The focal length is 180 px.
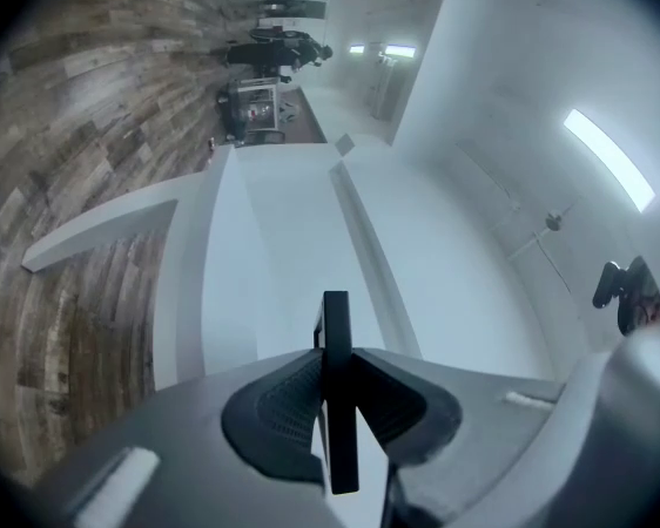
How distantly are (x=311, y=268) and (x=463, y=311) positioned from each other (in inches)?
45.40

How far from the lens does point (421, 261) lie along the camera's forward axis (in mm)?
1247

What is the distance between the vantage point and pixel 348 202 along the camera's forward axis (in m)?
1.69

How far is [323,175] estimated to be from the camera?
6.127 ft

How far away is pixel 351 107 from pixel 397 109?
2497 mm

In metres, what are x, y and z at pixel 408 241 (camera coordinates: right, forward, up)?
(0.618, 1.325, 0.181)

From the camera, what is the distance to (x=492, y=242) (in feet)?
4.87

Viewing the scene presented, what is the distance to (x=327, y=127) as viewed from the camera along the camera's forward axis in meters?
2.41

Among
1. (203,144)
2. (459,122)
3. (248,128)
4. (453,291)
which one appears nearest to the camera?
(453,291)

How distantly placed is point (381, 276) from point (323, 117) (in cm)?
307.6

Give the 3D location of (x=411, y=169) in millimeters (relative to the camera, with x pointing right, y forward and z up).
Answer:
(1009, 1920, 1175)

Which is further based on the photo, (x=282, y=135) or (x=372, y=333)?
(x=282, y=135)

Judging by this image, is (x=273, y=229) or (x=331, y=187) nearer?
(x=273, y=229)

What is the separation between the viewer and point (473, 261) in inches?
51.72

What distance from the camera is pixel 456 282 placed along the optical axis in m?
1.19

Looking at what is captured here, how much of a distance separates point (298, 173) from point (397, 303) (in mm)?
1670

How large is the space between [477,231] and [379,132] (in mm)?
2352

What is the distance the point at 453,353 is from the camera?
0.92 meters

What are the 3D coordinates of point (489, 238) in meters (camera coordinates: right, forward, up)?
(1.700, 1.500, 0.264)

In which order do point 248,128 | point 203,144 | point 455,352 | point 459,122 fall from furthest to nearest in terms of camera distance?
point 248,128
point 459,122
point 203,144
point 455,352

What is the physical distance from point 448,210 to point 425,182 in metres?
0.46

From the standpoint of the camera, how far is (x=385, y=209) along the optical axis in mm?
1475

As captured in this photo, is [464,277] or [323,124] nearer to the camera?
[464,277]
